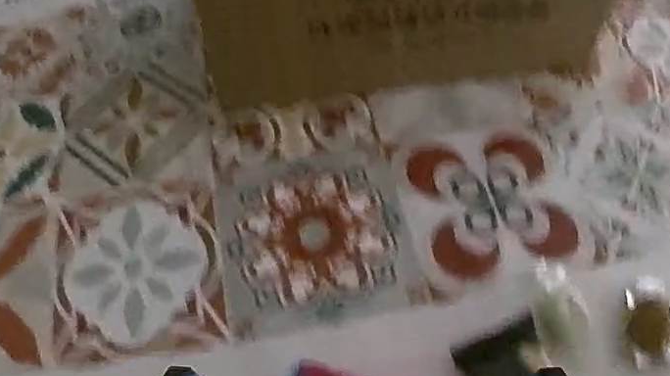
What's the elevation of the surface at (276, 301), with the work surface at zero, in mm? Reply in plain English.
The surface at (276, 301) is 0 mm above the work surface.
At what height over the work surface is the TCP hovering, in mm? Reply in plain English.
The tool tip's height over the work surface is 116 mm.
